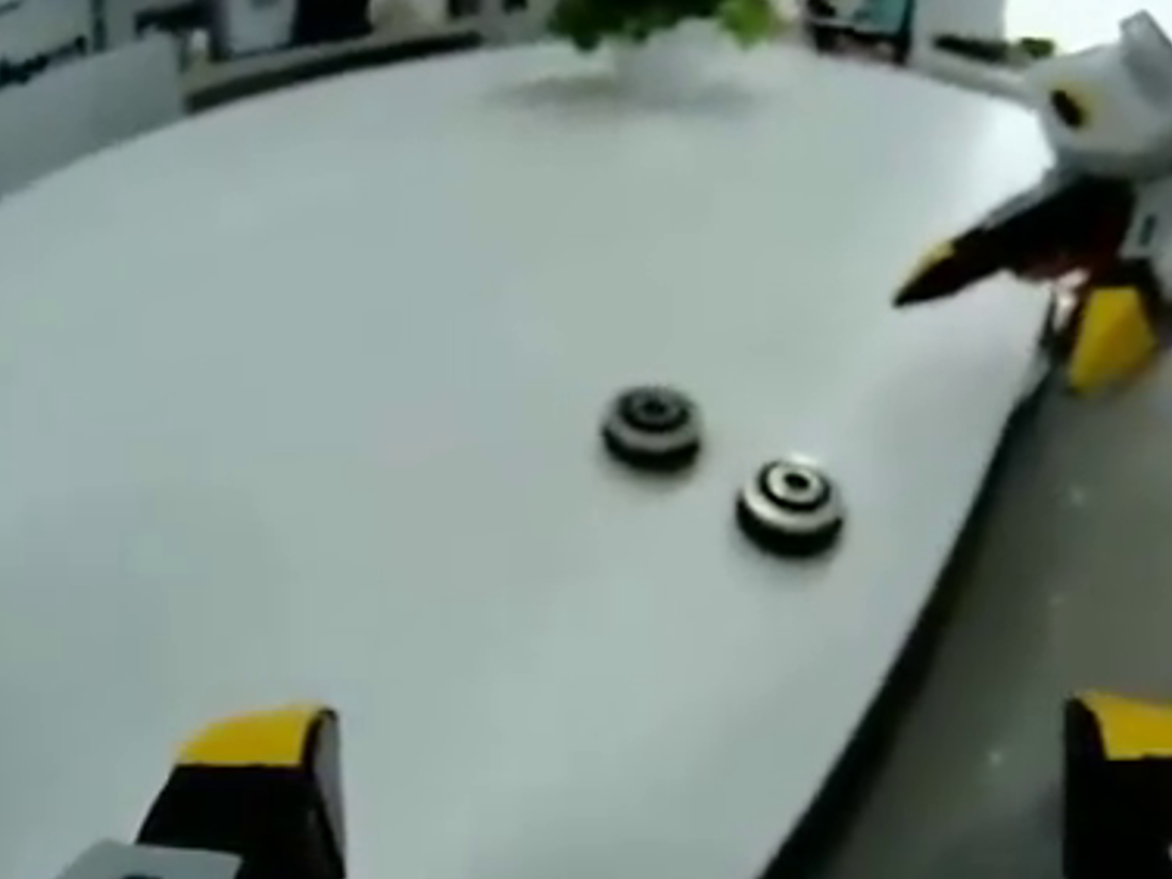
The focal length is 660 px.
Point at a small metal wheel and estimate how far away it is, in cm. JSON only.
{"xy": [787, 509], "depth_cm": 25.0}
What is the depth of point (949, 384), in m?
0.361
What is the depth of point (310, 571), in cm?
21.8
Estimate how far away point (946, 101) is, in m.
1.285
